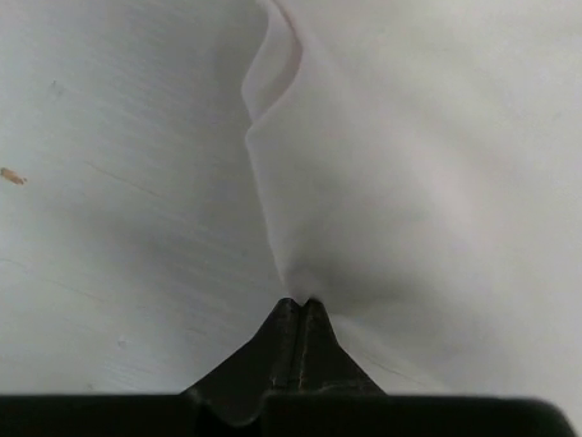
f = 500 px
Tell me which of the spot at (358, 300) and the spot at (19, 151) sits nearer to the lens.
In this photo, of the spot at (358, 300) and the spot at (19, 151), the one closer to the camera is the spot at (19, 151).
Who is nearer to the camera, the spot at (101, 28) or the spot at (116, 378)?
Of the two, the spot at (101, 28) and the spot at (116, 378), the one nearest the camera is the spot at (101, 28).
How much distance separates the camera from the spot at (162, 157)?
From where the picture was taken, the spot at (162, 157) is about 139 mm away.
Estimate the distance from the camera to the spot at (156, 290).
Looking through the camera, the spot at (156, 290) is about 159 mm away.
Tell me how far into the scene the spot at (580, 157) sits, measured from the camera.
Measured from the camera, the spot at (580, 157) is 136 mm away.
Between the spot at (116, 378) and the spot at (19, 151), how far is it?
As the crow flies, the spot at (19, 151) to the spot at (116, 378) is 84 mm.
